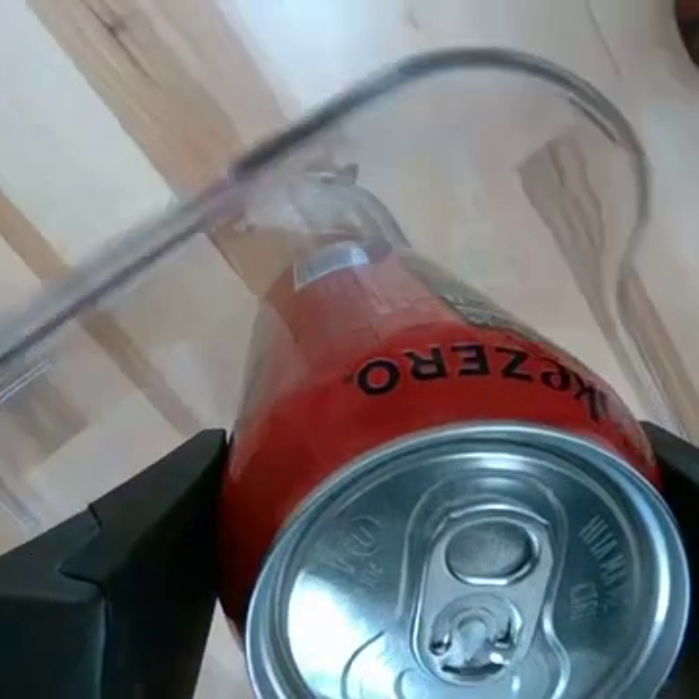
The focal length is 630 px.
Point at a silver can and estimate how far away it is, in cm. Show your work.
Position in the image: (476, 575)
Opposite edges: (268, 561), (684, 561)
Size in the image = 684 - 268 = 416 px
Actual size ≈ 4.8 cm
Distance = focal length * actual size / size in the image = 630 * 4.8 / 416 = 7.3 cm
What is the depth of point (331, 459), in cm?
6.9
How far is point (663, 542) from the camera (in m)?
0.072
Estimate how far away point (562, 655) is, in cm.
7.8
